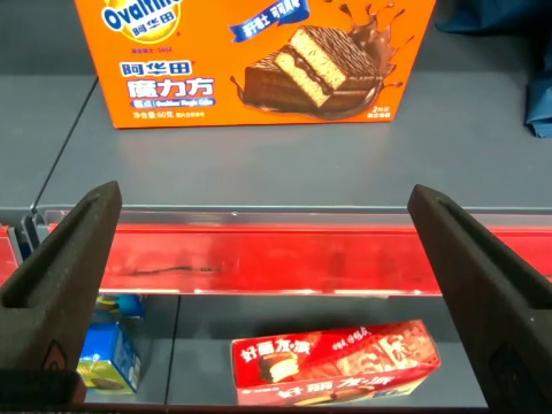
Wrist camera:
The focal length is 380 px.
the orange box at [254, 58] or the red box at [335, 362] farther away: the red box
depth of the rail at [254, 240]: 20.1 centimeters
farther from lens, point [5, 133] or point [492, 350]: point [5, 133]
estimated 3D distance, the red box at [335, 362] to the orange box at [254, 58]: 38.4 centimeters
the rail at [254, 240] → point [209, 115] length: 9.7 centimeters
